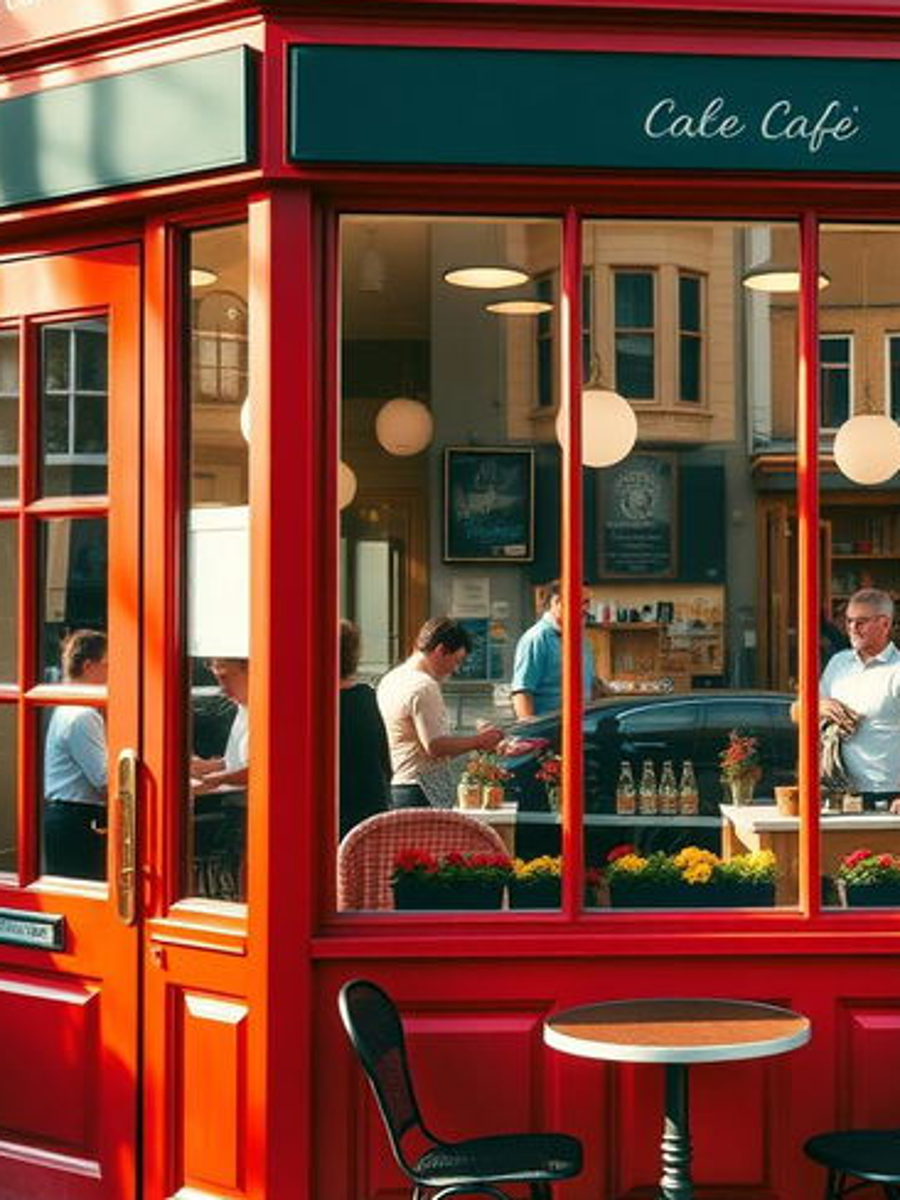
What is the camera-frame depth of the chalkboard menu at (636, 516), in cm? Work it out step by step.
Opposite edges: (636, 454), (636, 578)
Physical size parallel to the image plane: about 38.6 cm
Size in the image = 578 - 454 = 124 px
Focal length: about 1690 px
Depth = focal length * physical size / size in the image = 1690 * 38.6 / 124 = 526.1 cm
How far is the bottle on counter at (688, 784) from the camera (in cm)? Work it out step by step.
Opposite edges: (689, 759), (689, 817)
Physical size parallel to the image plane: about 17.8 cm
Size in the image = 817 - 759 = 58 px
Depth = focal length * physical size / size in the image = 1690 * 17.8 / 58 = 518.7 cm
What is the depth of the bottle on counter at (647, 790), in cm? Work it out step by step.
Opposite edges: (647, 759), (647, 816)
Physical size parallel to the image plane: about 17.6 cm
Size in the image = 816 - 759 = 57 px
Depth = focal length * physical size / size in the image = 1690 * 17.6 / 57 = 521.8 cm
